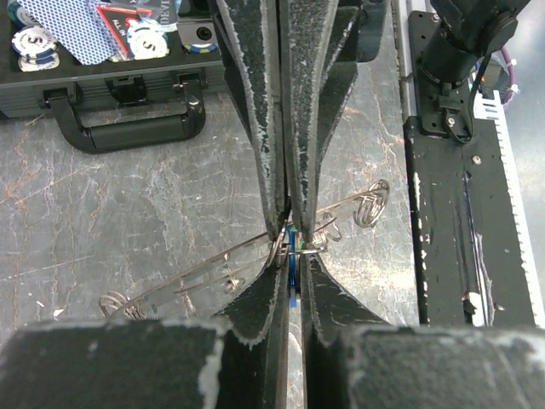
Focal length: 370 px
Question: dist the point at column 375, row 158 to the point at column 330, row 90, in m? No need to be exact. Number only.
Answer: 0.30

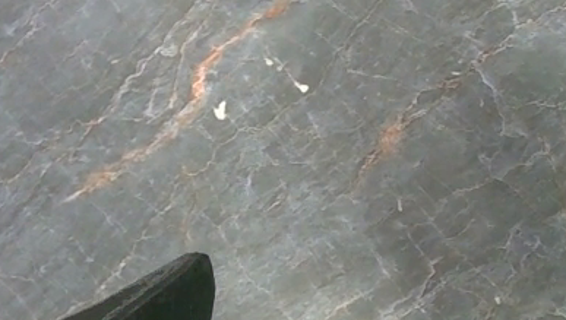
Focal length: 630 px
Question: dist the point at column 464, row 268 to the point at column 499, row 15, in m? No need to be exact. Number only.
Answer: 0.14

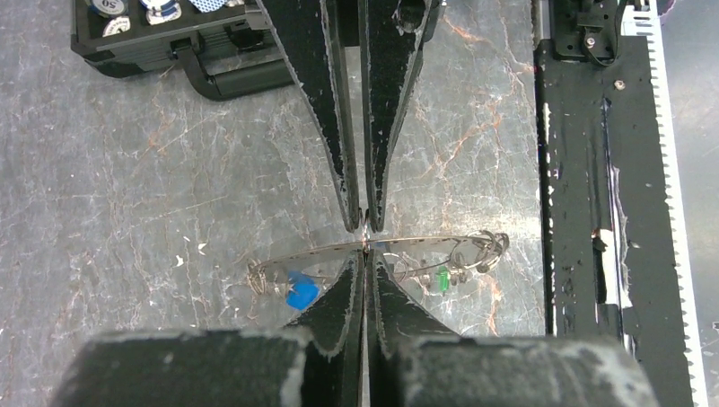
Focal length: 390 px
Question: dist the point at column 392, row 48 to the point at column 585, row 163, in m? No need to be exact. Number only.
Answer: 0.35

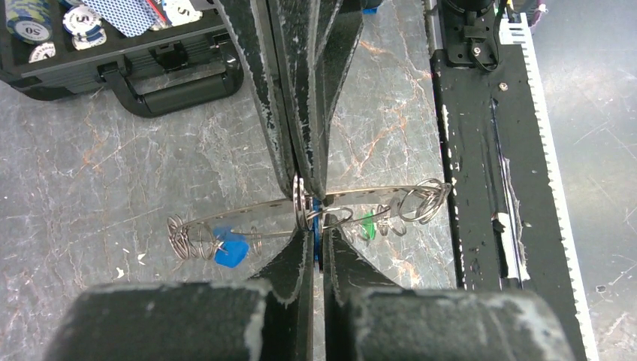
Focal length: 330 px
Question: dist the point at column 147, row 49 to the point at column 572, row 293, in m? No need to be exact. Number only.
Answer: 0.51

